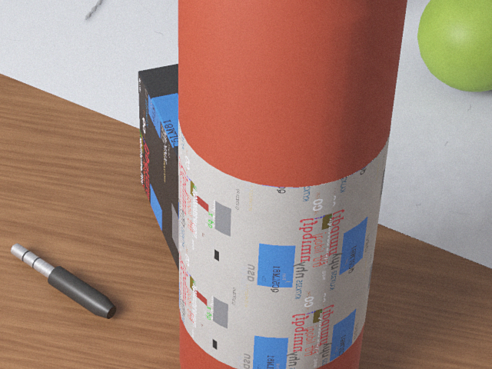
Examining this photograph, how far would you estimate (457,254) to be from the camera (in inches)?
28.84

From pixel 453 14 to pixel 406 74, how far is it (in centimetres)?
6.1

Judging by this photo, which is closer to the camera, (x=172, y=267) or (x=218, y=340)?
(x=218, y=340)

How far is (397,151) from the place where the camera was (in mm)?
791

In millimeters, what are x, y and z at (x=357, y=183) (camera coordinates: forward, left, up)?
(553, -45, 0)

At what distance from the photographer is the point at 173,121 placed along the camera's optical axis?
26.88 inches

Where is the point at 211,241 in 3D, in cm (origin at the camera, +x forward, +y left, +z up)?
(57.6, 1.4, -2.4)

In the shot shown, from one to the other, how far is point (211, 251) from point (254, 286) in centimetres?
2.3

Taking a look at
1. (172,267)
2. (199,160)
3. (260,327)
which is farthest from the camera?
(172,267)

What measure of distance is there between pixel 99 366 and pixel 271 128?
20.2 cm

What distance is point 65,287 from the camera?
696 mm

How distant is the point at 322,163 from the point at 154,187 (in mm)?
213

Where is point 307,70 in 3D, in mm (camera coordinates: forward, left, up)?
(500, -22, 41)

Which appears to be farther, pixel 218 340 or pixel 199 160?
pixel 218 340

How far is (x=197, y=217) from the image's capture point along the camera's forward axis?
575 millimetres

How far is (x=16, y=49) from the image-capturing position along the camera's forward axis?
2.787 ft

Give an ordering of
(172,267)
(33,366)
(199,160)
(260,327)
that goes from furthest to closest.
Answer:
(172,267) → (33,366) → (260,327) → (199,160)

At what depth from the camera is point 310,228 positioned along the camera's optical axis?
557 millimetres

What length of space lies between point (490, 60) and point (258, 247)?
28.3cm

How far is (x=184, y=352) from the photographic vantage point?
0.651m

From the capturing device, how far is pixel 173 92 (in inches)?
27.51

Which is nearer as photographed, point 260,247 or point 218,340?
point 260,247

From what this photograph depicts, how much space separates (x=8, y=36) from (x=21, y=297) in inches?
8.66
